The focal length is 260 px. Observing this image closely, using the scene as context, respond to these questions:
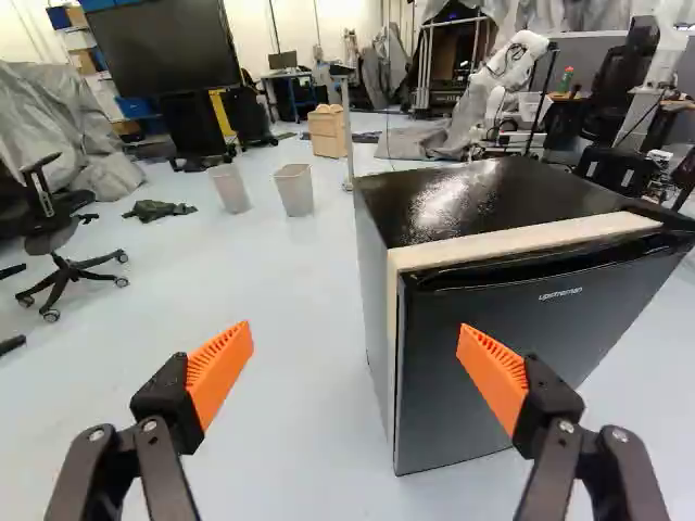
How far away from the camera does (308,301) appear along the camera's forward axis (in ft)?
4.978

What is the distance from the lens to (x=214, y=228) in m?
2.321

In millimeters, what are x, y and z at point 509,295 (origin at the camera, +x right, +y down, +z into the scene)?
(217, 33, 371)

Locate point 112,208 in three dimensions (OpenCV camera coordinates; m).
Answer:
(-2.788, -0.727, 2.872)

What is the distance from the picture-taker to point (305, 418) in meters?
1.001

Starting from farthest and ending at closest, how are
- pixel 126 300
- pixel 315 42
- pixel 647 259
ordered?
pixel 315 42, pixel 126 300, pixel 647 259

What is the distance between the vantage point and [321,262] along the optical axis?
1.814 meters

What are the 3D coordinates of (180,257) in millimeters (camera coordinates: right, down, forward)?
(-1356, -115, 1964)

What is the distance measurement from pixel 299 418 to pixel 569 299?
0.974m

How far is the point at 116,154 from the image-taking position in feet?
10.468

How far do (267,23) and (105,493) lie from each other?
834.0 cm

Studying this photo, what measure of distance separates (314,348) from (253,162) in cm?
371.0

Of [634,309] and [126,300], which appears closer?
[634,309]

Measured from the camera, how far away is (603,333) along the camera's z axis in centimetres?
50.0

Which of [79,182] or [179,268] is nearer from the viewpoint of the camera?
[179,268]

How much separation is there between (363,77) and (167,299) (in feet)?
25.392

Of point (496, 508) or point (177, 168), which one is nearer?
point (496, 508)

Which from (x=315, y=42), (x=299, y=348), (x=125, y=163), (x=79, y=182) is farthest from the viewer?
(x=315, y=42)

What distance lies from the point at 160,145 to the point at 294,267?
507.5 cm

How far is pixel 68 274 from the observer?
1.620 meters

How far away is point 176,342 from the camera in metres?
1.329

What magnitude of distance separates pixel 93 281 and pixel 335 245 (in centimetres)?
172.9

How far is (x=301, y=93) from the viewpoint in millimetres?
6432
